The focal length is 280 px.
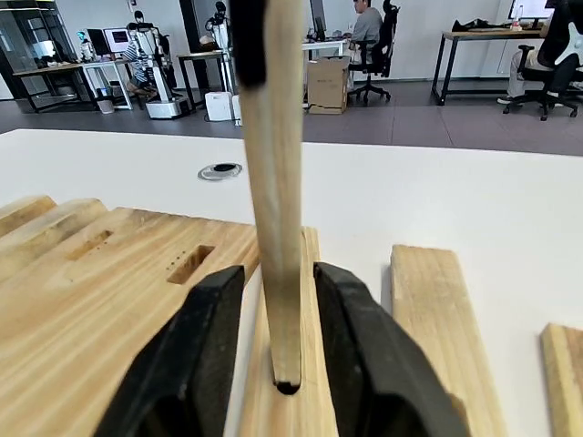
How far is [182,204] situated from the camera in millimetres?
291

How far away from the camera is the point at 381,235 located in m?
0.22

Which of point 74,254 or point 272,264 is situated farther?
point 74,254

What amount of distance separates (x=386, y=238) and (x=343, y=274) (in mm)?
150

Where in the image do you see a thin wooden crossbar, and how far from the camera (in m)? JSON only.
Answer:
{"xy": [274, 183], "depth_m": 0.068}

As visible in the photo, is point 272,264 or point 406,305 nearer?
point 272,264

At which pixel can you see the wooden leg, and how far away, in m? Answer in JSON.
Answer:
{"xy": [289, 414], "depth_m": 0.112}

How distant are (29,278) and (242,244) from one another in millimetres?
139

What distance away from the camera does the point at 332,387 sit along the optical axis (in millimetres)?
76

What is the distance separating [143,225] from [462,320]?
0.713ft

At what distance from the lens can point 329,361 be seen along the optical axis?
3.06 inches

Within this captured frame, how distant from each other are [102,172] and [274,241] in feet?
1.33

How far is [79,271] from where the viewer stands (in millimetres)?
178

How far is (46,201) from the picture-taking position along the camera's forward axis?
10.46 inches

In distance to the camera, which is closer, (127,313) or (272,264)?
(272,264)

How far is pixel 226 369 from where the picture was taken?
0.08 meters

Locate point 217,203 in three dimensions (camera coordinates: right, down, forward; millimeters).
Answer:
(-74, -38, 287)

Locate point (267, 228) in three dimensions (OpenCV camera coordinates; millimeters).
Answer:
(-6, -3, 76)

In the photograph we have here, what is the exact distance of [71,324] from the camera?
0.481 ft
